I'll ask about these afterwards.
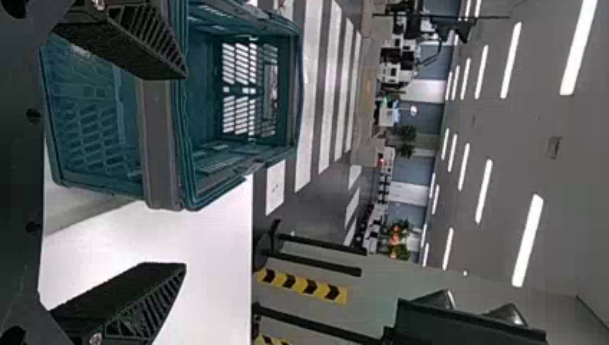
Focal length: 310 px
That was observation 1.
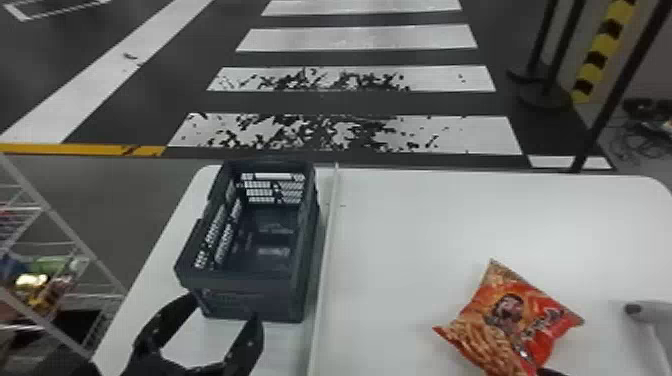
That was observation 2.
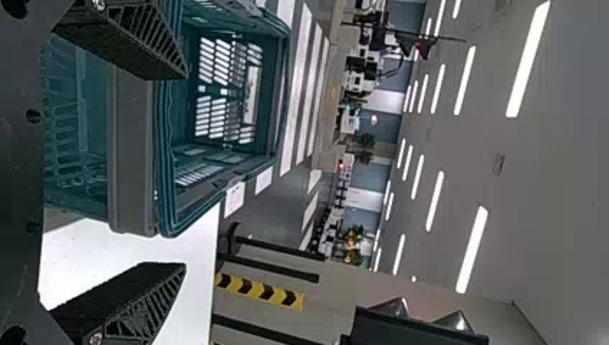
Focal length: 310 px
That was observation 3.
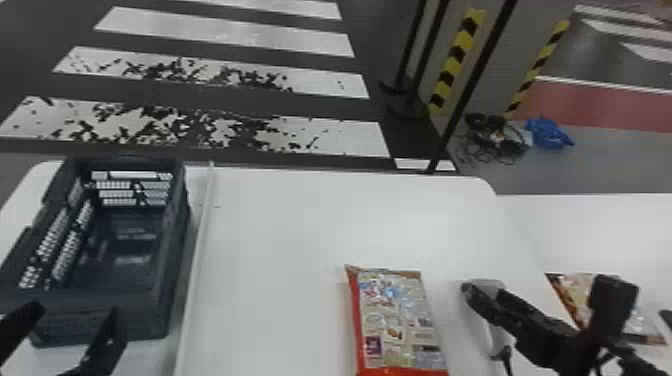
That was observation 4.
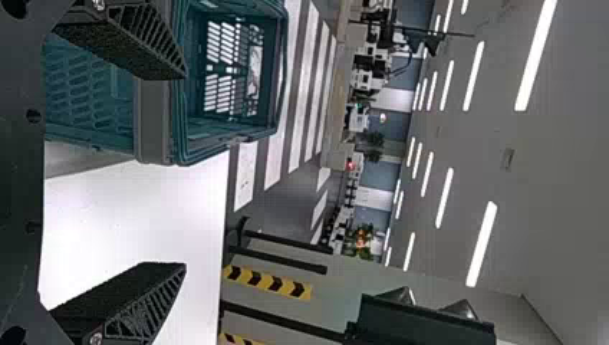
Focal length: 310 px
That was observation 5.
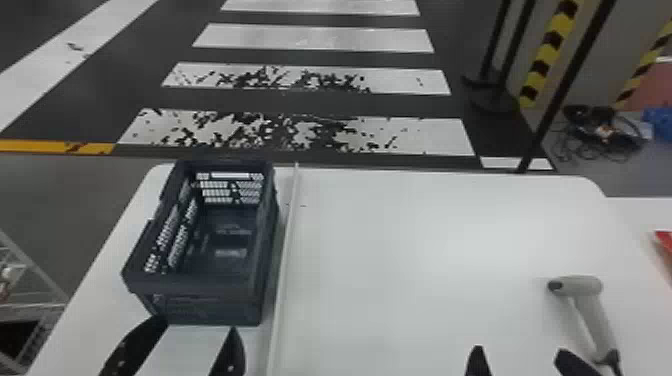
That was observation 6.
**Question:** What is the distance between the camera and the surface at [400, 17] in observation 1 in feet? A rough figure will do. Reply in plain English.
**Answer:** The surface at [400, 17] in observation 1 appears at a camera distance of 27 ft.

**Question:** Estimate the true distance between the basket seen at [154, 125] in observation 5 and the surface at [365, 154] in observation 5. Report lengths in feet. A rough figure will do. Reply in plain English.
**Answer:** In the real scene, the basket seen at [154, 125] in observation 5 and the surface at [365, 154] in observation 5 are separated by 41 ft, point to point.

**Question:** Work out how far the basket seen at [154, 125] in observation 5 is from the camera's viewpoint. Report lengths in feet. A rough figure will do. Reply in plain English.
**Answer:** In camera coordinates, the basket seen at [154, 125] in observation 5 has a depth of 1 ft.

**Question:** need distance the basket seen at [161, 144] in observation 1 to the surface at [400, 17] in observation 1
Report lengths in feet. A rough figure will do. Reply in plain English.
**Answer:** The estimated distance from the surface at [400, 17] in observation 1 to the basket seen at [161, 144] in observation 1 is 30 ft.

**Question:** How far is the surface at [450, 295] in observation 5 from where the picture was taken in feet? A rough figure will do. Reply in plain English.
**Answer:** The depth of the surface at [450, 295] in observation 5 is 9 ft.

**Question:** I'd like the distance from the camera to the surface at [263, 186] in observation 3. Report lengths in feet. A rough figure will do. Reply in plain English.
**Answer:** Along the camera's viewing axis, the surface at [263, 186] in observation 3 is 12 ft out.

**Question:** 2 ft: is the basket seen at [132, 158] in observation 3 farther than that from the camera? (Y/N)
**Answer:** N

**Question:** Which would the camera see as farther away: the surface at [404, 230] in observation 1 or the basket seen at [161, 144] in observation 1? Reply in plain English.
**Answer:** Measured from the camera, the farther of the surface at [404, 230] in observation 1 and the basket seen at [161, 144] in observation 1 is the surface at [404, 230] in observation 1.

